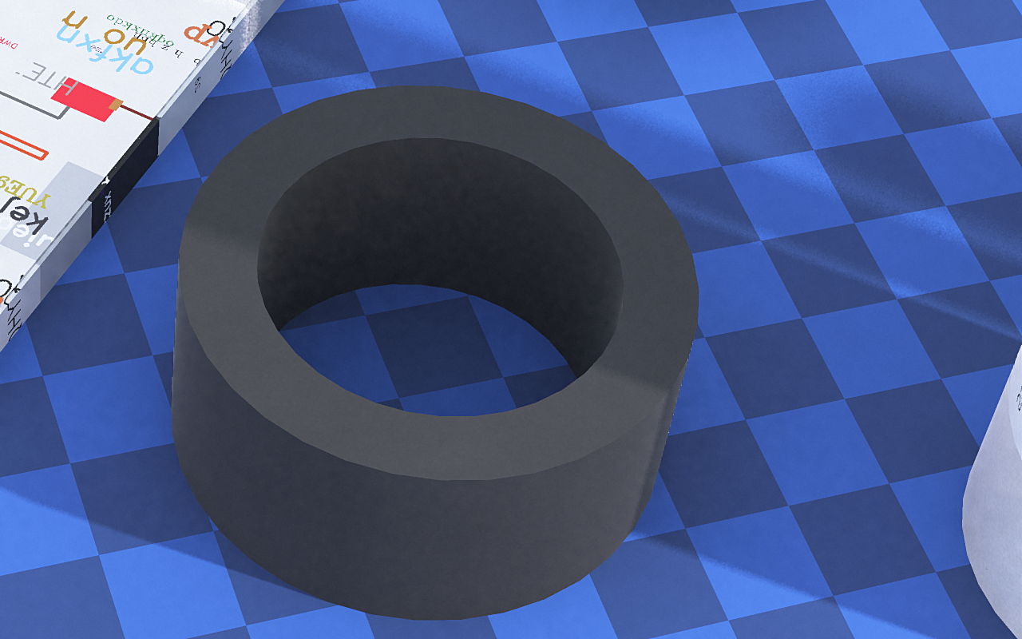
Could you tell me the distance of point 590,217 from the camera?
1.974 feet

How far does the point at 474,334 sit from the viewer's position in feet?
2.089

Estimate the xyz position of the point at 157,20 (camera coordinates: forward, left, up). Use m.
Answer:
(0.669, 0.083, 0.071)

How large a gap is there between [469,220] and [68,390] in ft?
0.312

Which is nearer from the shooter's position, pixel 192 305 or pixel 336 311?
pixel 192 305

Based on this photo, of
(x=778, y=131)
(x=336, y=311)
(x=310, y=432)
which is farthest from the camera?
(x=778, y=131)

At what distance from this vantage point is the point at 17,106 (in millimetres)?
646

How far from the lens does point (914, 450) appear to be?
24.83 inches

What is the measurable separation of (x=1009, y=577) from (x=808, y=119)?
0.481 ft

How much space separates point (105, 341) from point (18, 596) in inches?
2.74

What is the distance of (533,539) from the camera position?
22.50 inches

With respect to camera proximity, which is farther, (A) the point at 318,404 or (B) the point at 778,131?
(B) the point at 778,131

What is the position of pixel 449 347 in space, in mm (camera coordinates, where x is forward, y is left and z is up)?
(633, 14, -6)

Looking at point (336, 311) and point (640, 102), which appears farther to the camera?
point (640, 102)

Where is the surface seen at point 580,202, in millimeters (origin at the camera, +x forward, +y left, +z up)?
(603, -15, 25)

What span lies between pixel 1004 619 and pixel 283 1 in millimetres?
235

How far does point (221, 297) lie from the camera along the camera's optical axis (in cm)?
57.1

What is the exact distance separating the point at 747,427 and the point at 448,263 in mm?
77

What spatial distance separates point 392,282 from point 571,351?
0.045 m

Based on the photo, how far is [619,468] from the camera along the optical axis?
0.572 m

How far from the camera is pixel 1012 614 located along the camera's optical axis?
599mm

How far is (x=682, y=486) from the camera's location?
61.6cm

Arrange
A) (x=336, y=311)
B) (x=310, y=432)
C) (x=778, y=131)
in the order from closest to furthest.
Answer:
(x=310, y=432) < (x=336, y=311) < (x=778, y=131)
